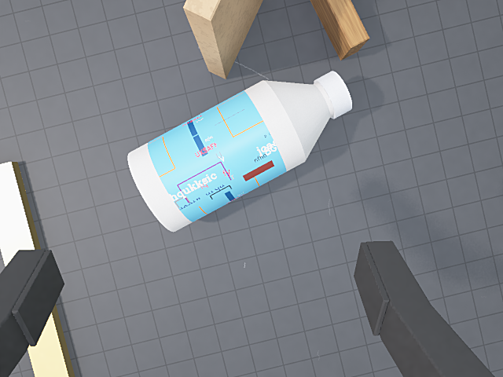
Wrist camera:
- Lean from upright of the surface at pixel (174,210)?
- 53 deg
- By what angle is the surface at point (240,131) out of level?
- 9 deg
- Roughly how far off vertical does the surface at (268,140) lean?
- 76 deg
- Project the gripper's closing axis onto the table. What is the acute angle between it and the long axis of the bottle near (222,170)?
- 27 deg
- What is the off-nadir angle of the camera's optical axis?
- 2 deg
